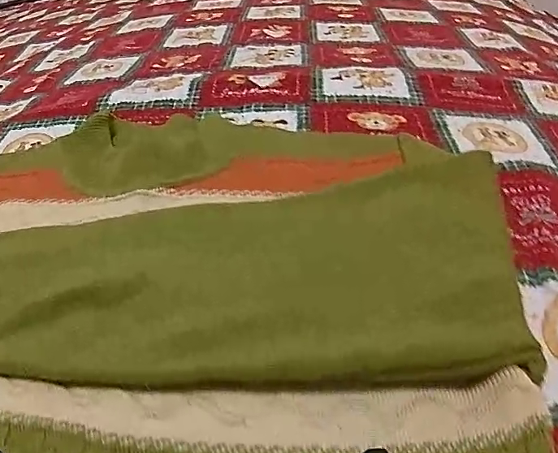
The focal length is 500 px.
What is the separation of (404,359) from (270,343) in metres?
0.051

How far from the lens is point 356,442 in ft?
0.517

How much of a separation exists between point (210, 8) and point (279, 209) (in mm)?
569

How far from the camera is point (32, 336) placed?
0.637 ft

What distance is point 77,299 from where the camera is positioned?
212 millimetres

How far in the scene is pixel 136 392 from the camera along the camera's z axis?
0.178 meters

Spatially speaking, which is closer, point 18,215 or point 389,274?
point 389,274

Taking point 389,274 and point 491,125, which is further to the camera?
point 491,125

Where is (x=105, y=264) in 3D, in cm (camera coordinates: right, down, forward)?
(-8.4, 1.7, 23.2)

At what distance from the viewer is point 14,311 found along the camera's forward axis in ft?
0.668

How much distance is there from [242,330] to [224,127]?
195 millimetres

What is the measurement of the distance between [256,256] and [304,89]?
227 mm

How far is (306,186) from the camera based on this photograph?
0.925 feet

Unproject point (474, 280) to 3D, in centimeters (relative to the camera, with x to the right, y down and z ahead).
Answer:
(8.7, 2.0, 20.8)

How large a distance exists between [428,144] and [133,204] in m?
0.191

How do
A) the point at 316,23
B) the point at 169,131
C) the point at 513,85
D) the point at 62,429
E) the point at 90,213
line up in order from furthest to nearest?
the point at 316,23 > the point at 513,85 > the point at 169,131 > the point at 90,213 > the point at 62,429

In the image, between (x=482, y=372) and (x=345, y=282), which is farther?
(x=345, y=282)

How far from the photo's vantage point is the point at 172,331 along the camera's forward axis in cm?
19.3

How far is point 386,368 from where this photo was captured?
0.584ft

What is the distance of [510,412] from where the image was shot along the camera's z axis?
0.159 meters

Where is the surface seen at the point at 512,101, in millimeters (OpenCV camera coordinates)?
(208, -116, 396)

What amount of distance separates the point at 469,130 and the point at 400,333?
0.222 metres

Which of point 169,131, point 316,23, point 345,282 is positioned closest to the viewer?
point 345,282
